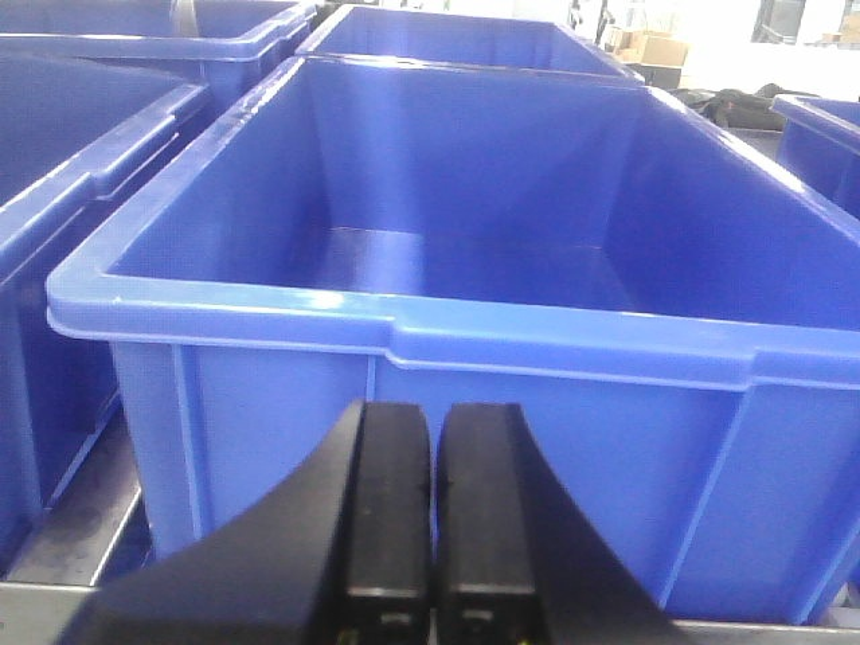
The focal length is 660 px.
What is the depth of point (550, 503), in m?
0.088
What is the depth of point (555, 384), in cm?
23.9
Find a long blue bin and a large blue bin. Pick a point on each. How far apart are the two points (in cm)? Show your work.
Long blue bin: at (452, 39), depth: about 101.5 cm
Large blue bin: at (820, 148), depth: about 56.5 cm
Offset across the image: about 38.9 cm
Depth offset = 101.5 - 56.5 = 45.0 cm
Distance = sqrt(offset across the image^2 + depth offset^2) = sqrt(38.9^2 + 45.0^2) = 59.5 cm
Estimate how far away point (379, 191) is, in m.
0.666
